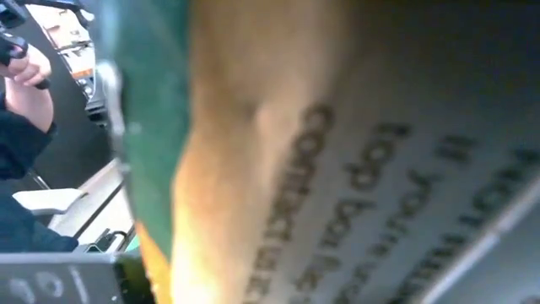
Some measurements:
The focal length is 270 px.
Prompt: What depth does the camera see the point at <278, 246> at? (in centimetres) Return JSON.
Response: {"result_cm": 5.1}

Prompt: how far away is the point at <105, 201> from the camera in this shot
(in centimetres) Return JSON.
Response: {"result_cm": 218.4}

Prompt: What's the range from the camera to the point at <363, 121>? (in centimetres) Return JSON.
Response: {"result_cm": 4.2}

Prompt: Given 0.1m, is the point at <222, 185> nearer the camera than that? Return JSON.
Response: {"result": true}

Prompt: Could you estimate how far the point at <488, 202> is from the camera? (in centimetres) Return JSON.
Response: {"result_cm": 4.6}

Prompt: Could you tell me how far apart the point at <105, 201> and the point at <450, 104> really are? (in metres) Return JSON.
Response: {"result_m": 2.578}

